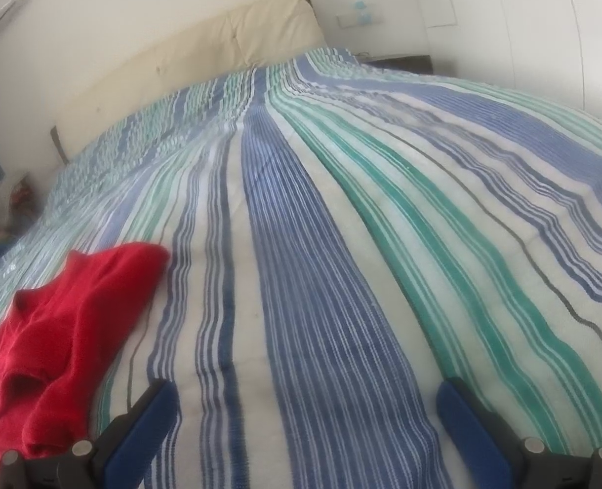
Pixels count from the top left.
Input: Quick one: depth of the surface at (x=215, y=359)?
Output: 4.9in
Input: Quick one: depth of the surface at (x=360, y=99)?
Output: 14.2in
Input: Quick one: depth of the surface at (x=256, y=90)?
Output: 41.8in
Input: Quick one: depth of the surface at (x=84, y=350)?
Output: 4.9in
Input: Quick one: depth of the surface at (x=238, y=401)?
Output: 4.1in
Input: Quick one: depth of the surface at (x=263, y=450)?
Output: 3.4in
